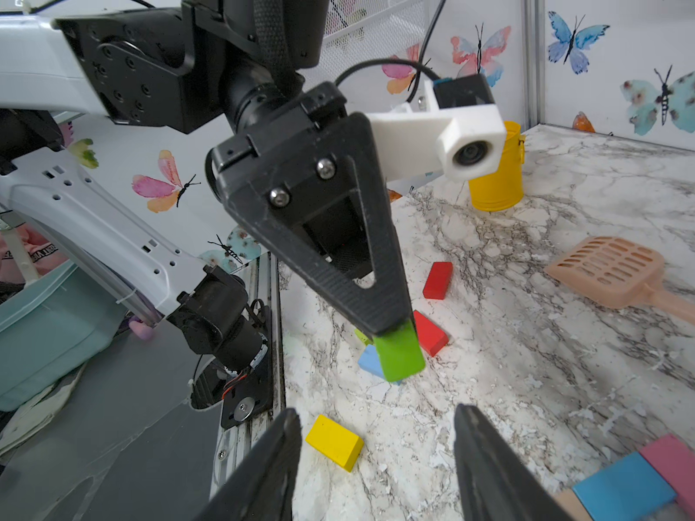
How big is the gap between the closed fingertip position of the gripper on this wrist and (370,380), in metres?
0.287

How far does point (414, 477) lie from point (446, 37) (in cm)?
73.7

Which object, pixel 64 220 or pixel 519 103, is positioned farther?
pixel 519 103

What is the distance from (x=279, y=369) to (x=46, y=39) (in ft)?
1.262

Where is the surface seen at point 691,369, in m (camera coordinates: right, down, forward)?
(0.308, 0.091, 0.236)

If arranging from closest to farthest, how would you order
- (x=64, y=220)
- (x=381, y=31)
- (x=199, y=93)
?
1. (x=199, y=93)
2. (x=64, y=220)
3. (x=381, y=31)

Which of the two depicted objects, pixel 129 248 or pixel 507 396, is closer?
pixel 507 396

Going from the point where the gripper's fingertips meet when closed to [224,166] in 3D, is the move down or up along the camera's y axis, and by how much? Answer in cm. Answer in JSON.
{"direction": "up", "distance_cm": 8.2}

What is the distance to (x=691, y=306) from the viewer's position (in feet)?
0.859

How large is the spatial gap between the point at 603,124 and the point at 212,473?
2.864 feet

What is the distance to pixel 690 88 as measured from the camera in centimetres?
41.3

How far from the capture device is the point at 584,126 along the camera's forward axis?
600 millimetres

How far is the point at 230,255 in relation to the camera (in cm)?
72.2

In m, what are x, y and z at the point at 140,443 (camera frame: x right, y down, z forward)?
(-0.290, 0.242, 0.440)

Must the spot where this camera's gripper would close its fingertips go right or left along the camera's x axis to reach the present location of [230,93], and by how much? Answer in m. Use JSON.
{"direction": "left", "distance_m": 0.076}

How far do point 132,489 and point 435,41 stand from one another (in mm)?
867

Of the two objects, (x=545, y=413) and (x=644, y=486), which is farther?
(x=545, y=413)

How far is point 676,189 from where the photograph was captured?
377 millimetres

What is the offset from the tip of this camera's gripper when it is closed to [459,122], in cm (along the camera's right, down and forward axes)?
(4.3, -10.9, 3.3)

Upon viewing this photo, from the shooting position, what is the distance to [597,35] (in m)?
0.510

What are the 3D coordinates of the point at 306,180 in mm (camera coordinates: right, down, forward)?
(-14, -26, 103)

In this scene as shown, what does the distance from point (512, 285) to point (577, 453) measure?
19.2cm

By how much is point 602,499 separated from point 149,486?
477 millimetres

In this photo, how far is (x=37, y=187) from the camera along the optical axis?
0.961ft

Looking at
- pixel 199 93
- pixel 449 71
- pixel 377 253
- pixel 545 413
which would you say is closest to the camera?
pixel 377 253

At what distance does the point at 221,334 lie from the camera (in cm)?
39.0

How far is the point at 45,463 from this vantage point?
19.48 inches
